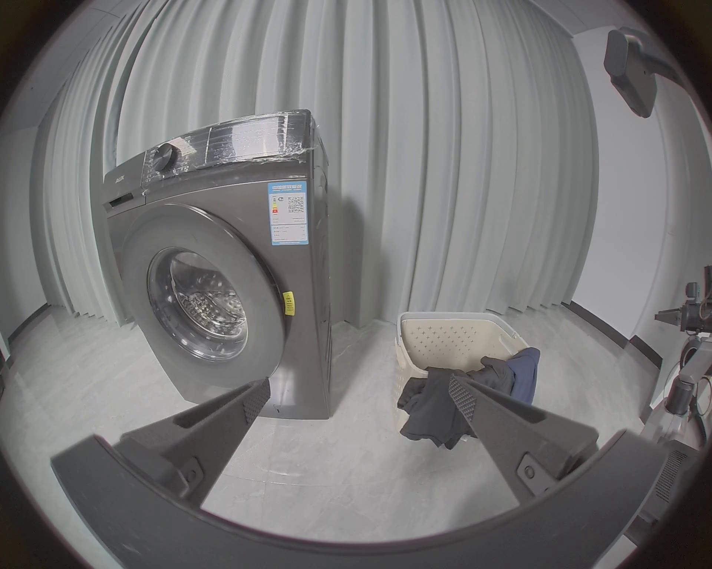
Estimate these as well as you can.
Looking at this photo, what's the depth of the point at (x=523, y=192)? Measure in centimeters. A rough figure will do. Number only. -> 87
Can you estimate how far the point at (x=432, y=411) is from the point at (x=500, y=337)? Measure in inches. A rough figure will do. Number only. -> 15
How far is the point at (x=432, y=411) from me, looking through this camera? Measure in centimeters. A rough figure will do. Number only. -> 35
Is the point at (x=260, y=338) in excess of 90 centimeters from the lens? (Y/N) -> N
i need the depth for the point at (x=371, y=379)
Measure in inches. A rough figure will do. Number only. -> 30
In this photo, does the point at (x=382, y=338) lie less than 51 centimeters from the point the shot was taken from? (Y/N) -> N
